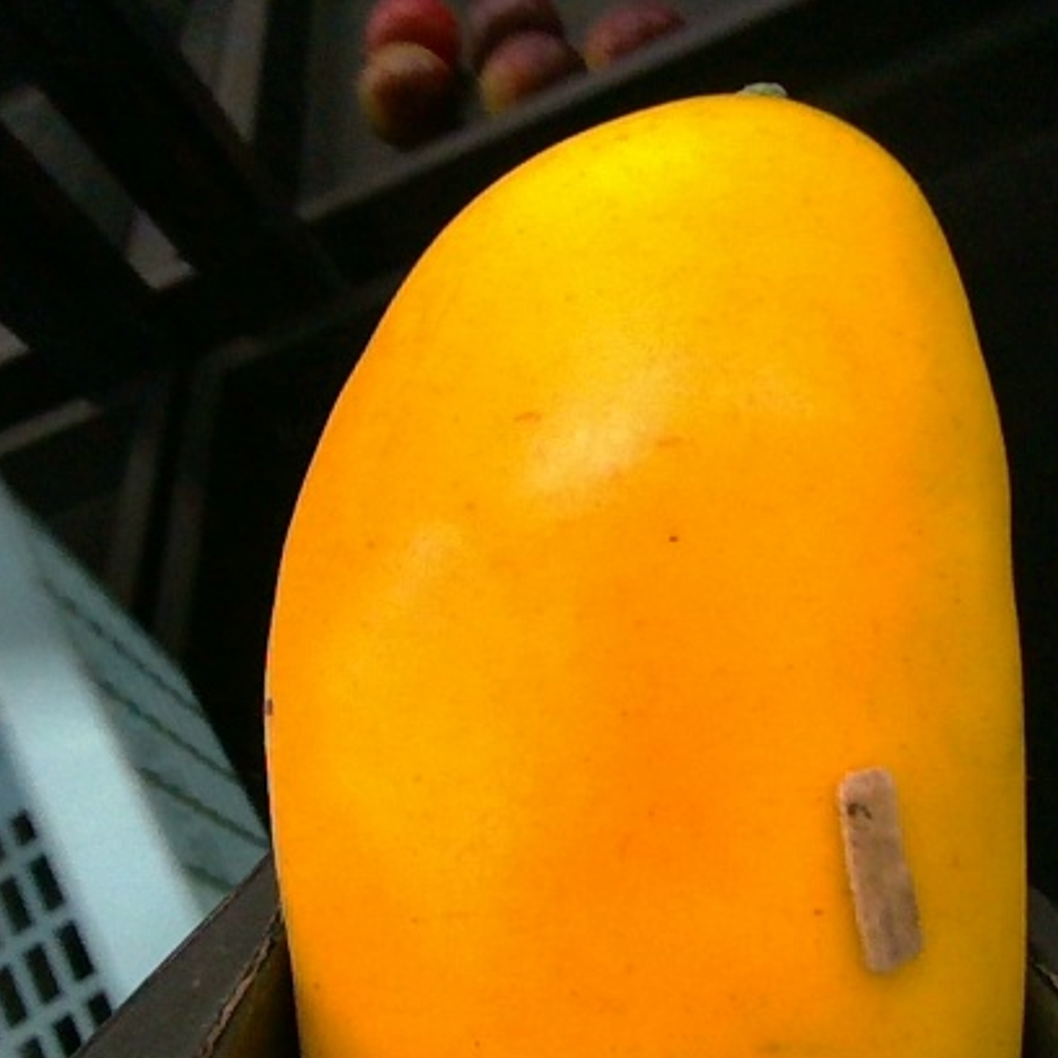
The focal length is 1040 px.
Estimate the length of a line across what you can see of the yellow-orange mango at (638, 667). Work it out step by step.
Actual size ≈ 5.3 cm
Opposite edges: (268, 667), (1020, 667)
Size in pixels = 1020 - 268 = 752 px
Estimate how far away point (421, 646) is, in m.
0.068
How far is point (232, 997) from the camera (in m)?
0.071
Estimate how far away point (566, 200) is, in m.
0.073
